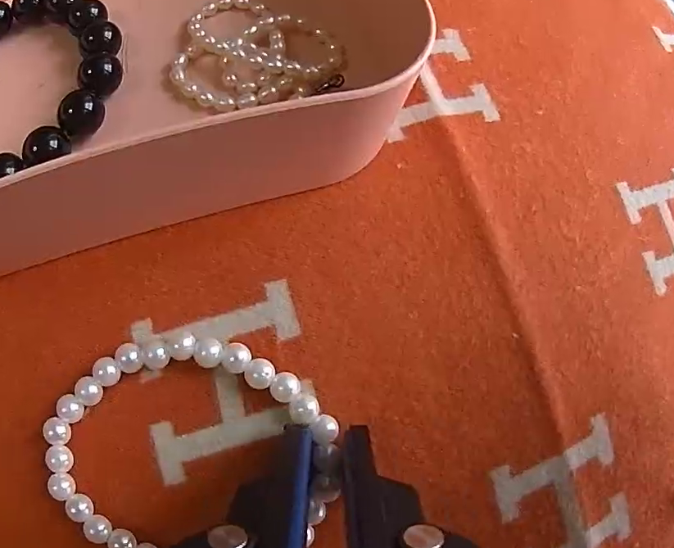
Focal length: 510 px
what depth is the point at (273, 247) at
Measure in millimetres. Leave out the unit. 142
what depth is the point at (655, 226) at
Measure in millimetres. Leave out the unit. 167
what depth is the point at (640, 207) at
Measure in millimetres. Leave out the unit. 168
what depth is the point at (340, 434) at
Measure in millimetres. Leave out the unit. 129
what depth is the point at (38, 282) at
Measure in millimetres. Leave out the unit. 128
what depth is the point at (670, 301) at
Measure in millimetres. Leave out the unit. 158
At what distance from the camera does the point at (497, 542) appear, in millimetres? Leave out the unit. 125
